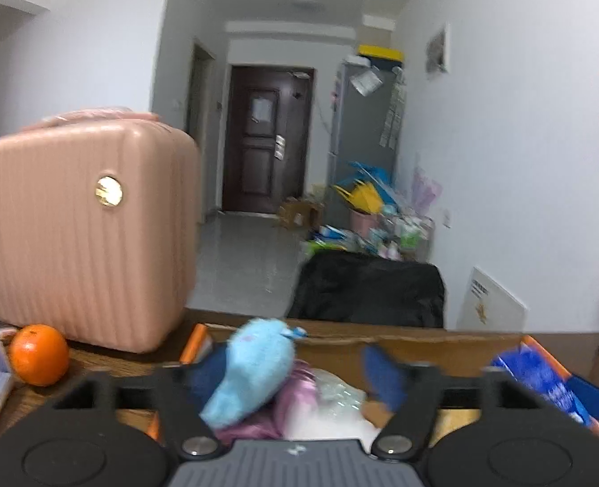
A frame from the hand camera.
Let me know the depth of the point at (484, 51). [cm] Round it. 122
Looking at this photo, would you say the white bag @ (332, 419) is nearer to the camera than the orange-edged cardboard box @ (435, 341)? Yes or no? Yes
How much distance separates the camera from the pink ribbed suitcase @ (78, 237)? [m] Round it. 0.26
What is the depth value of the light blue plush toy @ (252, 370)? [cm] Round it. 17
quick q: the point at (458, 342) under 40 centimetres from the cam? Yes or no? Yes
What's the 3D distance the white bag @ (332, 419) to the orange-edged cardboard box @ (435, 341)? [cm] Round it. 13
